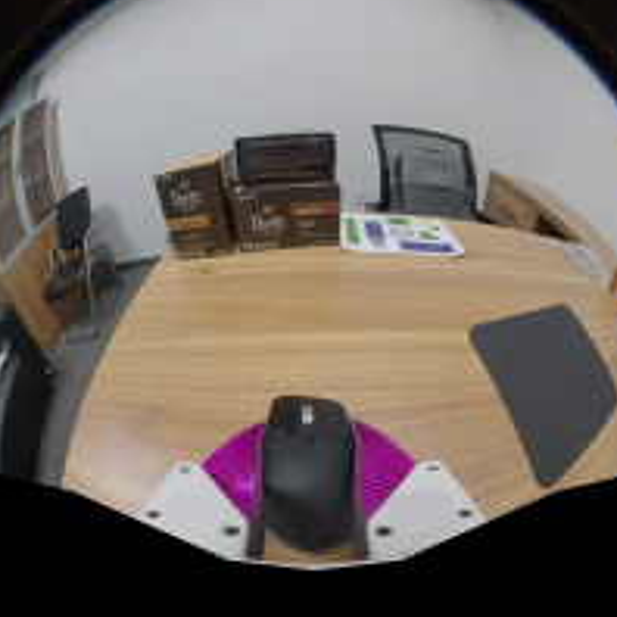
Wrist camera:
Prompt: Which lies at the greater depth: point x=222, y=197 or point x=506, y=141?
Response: point x=506, y=141

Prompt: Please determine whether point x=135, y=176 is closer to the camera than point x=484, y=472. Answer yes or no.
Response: No

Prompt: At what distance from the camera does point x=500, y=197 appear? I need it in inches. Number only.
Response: 39.2

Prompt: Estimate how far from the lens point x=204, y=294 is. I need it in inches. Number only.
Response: 12.9

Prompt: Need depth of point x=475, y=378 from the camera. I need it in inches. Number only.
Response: 8.7

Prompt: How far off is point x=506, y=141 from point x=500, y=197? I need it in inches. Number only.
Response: 25.5

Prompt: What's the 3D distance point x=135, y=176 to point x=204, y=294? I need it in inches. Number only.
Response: 66.6

